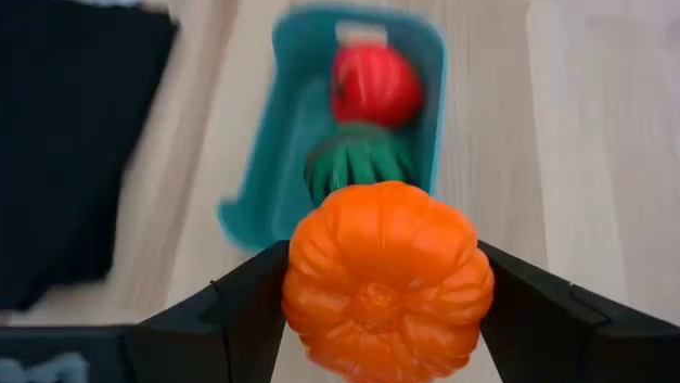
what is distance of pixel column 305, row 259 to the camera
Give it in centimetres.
8.0 centimetres
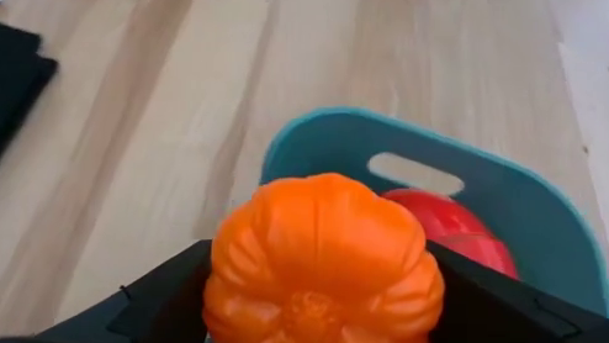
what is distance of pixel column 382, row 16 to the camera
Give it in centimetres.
25.0 centimetres
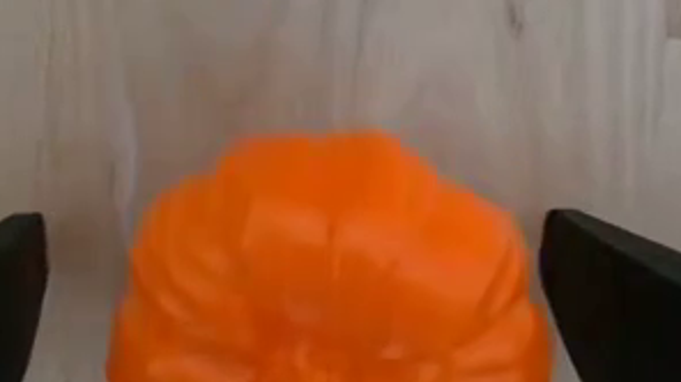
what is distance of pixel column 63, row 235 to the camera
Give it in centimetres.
10.9 centimetres
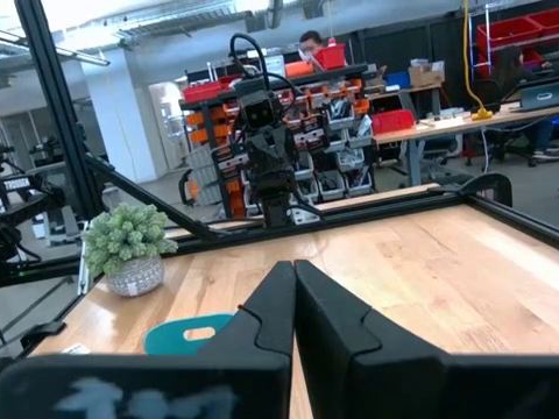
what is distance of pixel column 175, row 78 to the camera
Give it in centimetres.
492.0 centimetres
